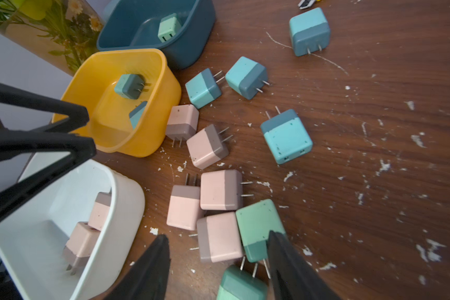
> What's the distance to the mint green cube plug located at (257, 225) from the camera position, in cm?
It's about 17.7cm away.
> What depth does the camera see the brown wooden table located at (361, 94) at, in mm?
211mm or so.
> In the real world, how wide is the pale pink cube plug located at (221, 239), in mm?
46mm wide.
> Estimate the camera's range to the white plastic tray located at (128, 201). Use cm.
About 23.0cm.
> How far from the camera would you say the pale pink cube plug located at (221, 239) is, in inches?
Looks like 7.3in.
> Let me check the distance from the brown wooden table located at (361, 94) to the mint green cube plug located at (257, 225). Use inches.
I get 7.5in.
